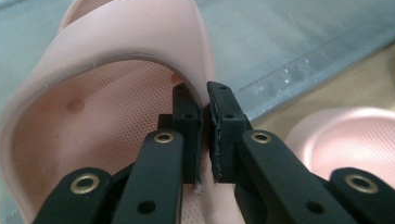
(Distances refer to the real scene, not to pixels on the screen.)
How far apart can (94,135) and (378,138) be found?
6.48 inches

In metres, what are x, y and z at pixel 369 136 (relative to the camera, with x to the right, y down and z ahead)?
(0.097, 0.014, 0.138)

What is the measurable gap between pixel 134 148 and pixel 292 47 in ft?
0.528

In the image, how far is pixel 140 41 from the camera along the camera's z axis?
8.9 centimetres

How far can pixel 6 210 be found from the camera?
0.148m

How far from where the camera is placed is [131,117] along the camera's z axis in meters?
0.143

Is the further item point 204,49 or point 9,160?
point 204,49

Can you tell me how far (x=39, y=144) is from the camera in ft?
0.357

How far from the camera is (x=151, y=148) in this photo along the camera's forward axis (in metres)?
0.072

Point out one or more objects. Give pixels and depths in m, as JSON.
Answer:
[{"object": "pink slipper", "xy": [119, 46], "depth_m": 0.085}]

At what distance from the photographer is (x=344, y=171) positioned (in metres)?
0.067

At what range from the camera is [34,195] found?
101 millimetres

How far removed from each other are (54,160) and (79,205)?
8.2cm

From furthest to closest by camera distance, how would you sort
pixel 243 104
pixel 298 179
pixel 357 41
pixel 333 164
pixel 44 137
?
pixel 357 41
pixel 243 104
pixel 333 164
pixel 44 137
pixel 298 179

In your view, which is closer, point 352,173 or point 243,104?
point 352,173

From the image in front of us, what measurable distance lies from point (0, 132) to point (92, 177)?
51 millimetres

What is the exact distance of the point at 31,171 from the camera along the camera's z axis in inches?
4.01

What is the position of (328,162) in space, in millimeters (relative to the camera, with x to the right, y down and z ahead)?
(78, 30, 147)
